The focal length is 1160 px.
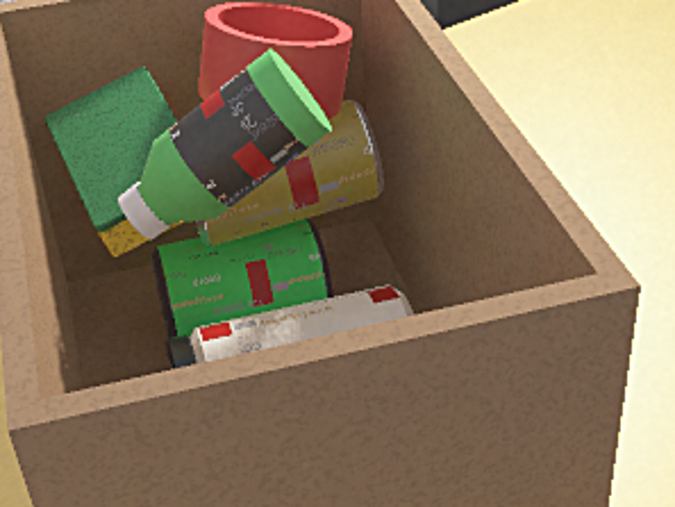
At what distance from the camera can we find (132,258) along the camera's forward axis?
855 mm

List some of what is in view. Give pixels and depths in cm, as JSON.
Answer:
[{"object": "can", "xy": [239, 276], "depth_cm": 74.4}, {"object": "bottle", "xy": [226, 148], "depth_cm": 60.9}]

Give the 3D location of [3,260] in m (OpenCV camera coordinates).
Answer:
(-0.150, 0.003, 0.518)

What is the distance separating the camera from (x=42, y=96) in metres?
0.759

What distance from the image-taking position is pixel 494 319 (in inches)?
18.50

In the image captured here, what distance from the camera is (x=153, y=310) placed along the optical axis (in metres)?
0.821

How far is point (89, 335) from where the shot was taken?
2.637ft

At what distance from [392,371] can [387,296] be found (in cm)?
24.2

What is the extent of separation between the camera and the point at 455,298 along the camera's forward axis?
2.324ft

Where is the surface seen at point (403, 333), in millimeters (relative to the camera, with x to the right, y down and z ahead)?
(27, 32, 466)

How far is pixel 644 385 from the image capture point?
2.437ft

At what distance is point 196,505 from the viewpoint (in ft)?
1.598
